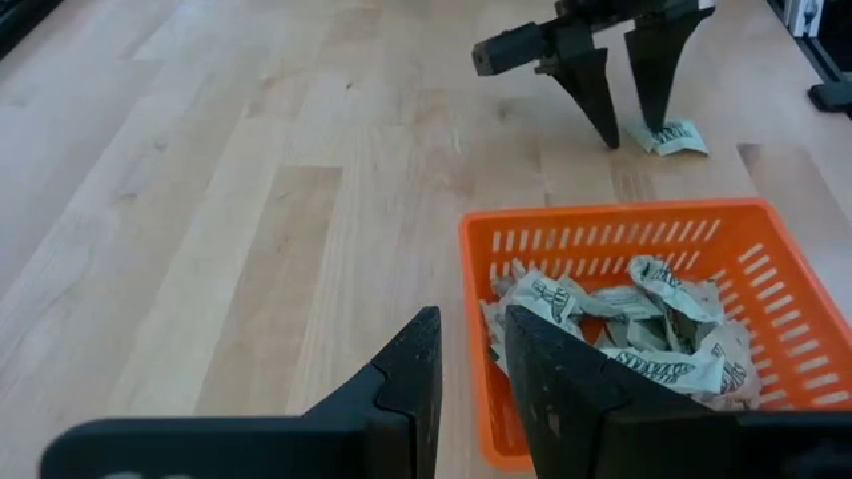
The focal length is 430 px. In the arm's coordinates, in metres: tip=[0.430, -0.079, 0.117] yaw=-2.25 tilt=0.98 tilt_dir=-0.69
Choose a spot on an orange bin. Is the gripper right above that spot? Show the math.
Orange bin: pixel (723, 240)
Going straight down, the gripper lands at: (450, 431)
Gap right in the image ≈ 0.143 m
Gap up in the image ≈ 0.083 m
Image right, in the arm's axes = (cos(yaw), sin(yaw)) = (cos(-2.25), sin(-2.25)) = (-0.628, -0.778)
Image up, in the arm's axes = (-sin(yaw), cos(yaw)) = (0.778, -0.628)
Move = gap right × image right + gap up × image up = 0.143 × (-0.628, -0.778) + 0.083 × (0.778, -0.628) = (-0.025, -0.163) m
Target = tip + move = (0.430, -0.079) + (-0.025, -0.163) = (0.405, -0.242) m
Distance to move = √((-0.025)² + (-0.163)²) = 0.165 m
Lined up (within 0.02 m)? 0.165 ≥ 0.02, so no
